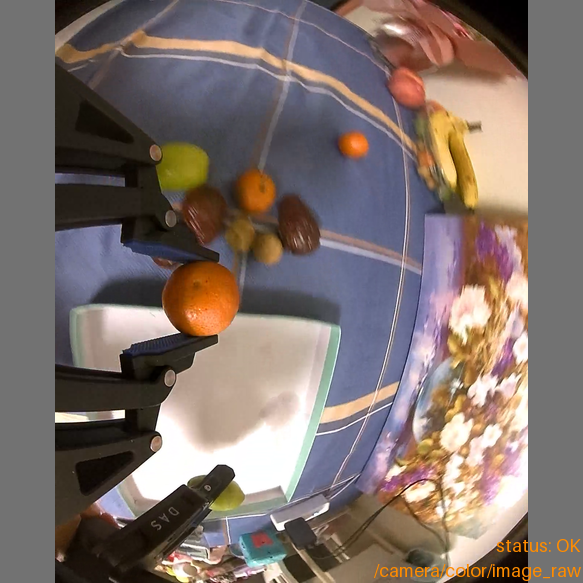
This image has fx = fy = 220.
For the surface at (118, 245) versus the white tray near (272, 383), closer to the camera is the surface at (118, 245).
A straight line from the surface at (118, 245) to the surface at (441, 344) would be 0.426 metres long.
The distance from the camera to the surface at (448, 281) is 0.268 metres.
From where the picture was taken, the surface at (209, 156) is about 0.160 metres away.
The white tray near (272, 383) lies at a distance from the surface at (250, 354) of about 0.043 metres.
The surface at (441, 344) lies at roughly 0.273 metres from the camera.
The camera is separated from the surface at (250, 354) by 0.201 metres.
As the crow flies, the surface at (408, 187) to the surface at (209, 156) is 0.291 metres.
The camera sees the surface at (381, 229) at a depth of 0.249 metres.
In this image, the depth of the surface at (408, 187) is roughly 0.270 metres.
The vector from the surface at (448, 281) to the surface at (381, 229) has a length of 0.153 metres.
